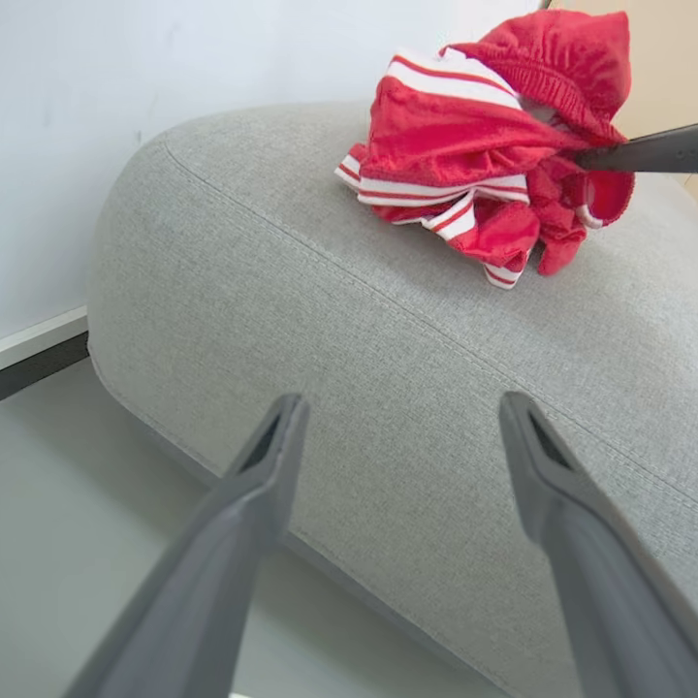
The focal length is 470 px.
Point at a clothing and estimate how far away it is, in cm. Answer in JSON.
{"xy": [492, 144], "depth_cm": 26.3}
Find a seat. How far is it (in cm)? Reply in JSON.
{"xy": [390, 320], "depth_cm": 29.5}
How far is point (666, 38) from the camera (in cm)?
103.2
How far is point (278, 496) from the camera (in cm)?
8.7
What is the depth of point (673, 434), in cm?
28.9
